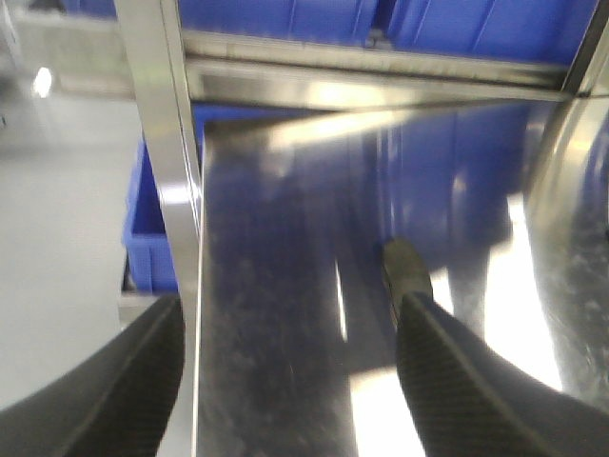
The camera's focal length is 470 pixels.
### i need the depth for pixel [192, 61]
0.603 meters

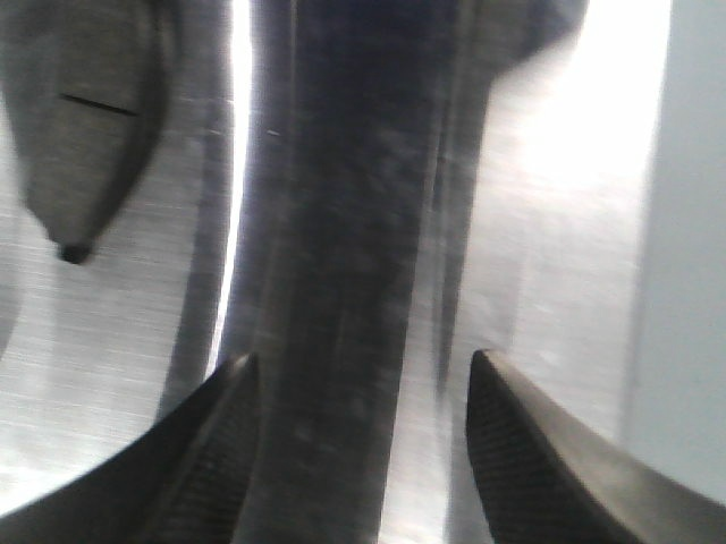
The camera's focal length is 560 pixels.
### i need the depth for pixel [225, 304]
0.222 meters

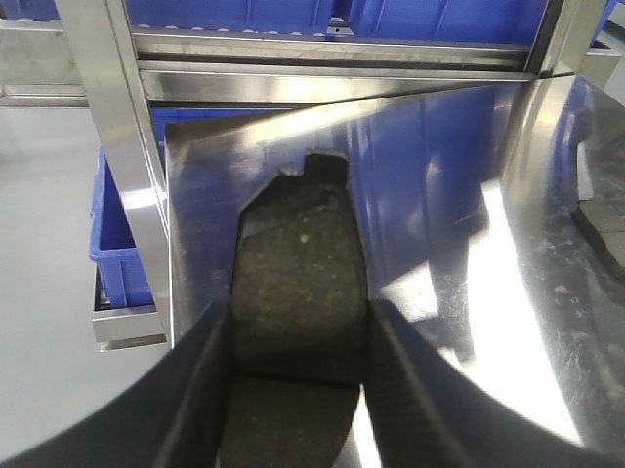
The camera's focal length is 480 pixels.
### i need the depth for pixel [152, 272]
0.776 meters

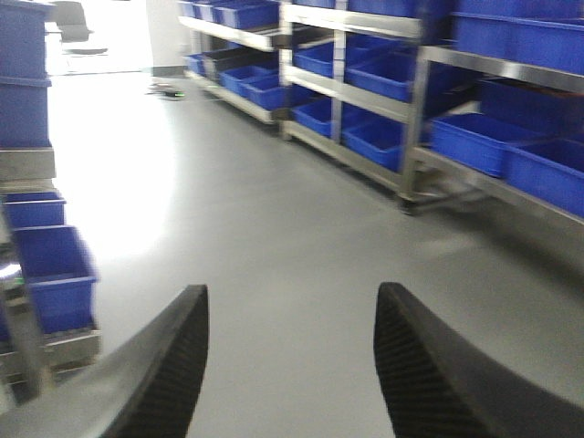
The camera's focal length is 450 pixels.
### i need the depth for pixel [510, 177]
1.925 meters

